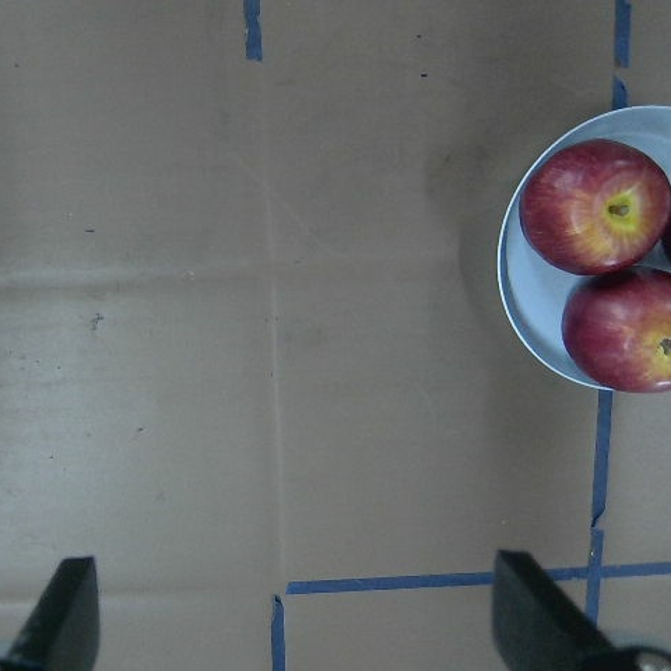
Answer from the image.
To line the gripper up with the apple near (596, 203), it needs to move 183 mm to the right.
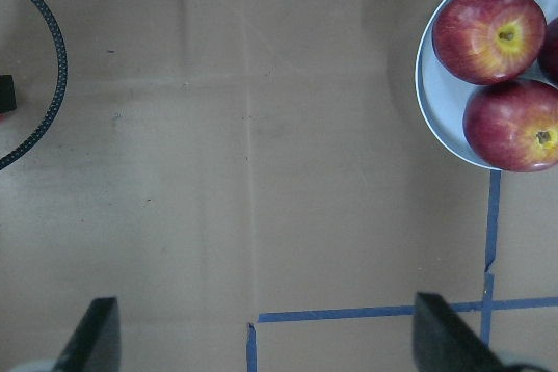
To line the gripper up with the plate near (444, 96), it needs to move 180 mm to the right.
